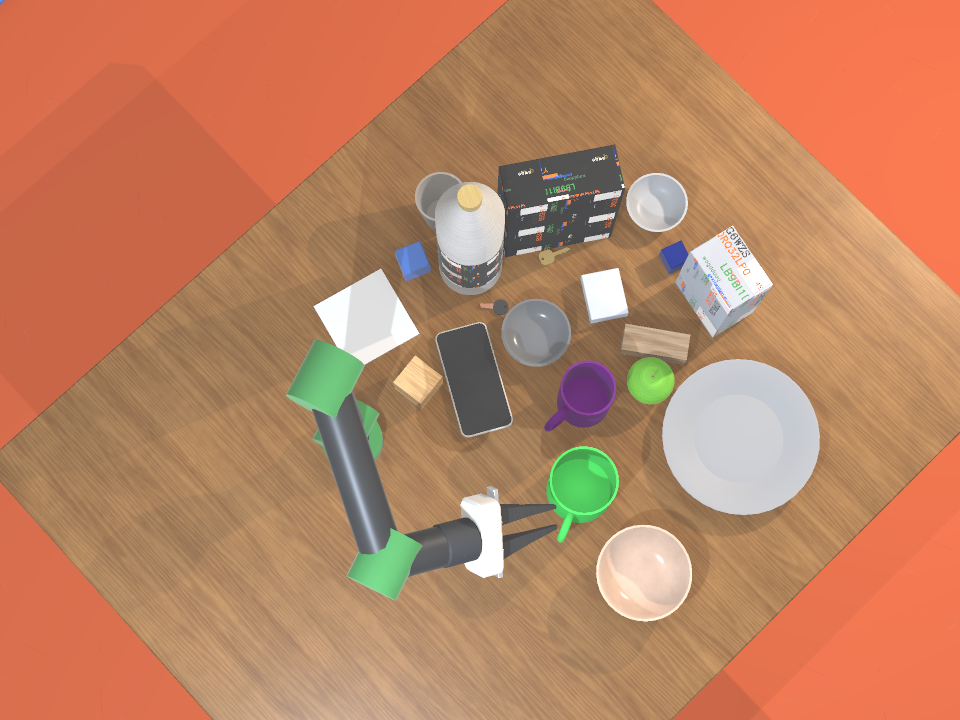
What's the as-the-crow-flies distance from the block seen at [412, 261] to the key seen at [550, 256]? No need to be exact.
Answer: 0.2 m
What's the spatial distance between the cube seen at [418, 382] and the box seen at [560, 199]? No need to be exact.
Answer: 0.3 m
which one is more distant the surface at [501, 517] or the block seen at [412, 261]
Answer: the block seen at [412, 261]
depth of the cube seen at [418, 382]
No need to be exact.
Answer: 2.1 m
